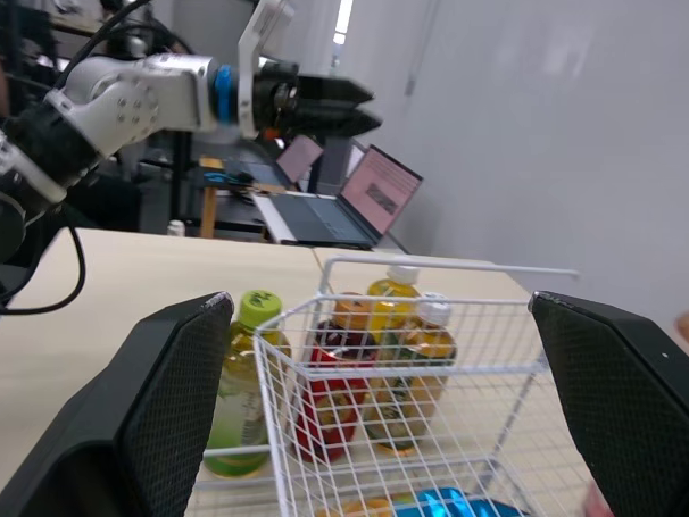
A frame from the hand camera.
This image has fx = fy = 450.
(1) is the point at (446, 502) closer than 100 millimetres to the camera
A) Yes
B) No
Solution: B)
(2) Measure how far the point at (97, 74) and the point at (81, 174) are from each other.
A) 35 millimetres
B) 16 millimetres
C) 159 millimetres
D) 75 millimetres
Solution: D)
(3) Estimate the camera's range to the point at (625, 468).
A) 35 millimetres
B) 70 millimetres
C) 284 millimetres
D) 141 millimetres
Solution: B)
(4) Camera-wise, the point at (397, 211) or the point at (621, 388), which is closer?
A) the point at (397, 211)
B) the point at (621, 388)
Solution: B)
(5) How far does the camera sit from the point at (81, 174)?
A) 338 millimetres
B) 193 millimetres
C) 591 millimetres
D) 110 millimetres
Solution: A)
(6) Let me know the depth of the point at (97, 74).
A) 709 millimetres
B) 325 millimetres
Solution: B)
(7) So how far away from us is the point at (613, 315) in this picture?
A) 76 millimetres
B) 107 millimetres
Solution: A)
